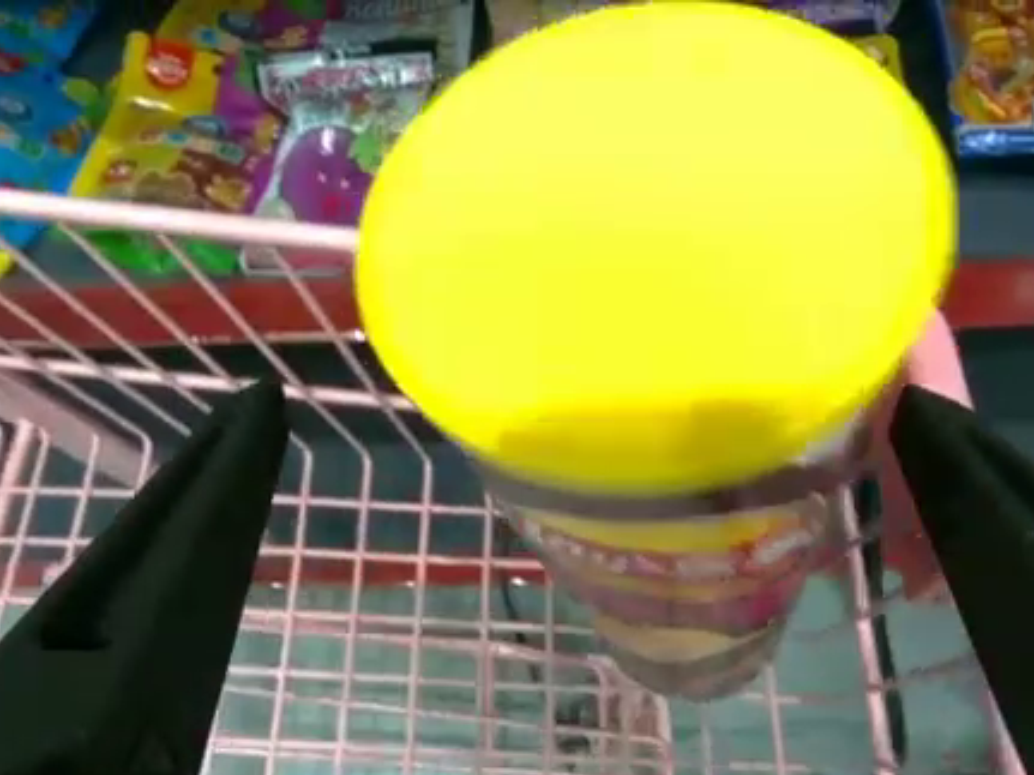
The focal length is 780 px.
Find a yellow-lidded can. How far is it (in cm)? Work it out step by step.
Location: (658, 253)
Edge pixels: (486, 472), (927, 121)
Span in the image = sqrt((927 - 486)**2 + (472 - 121)**2) = 564 px
Real span ~ 6.7 cm
Distance = focal length * real span / span in the image = 780 * 6.7 / 564 = 9.3 cm
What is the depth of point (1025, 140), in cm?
44.6
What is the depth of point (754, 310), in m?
0.086
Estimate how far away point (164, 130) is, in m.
0.471
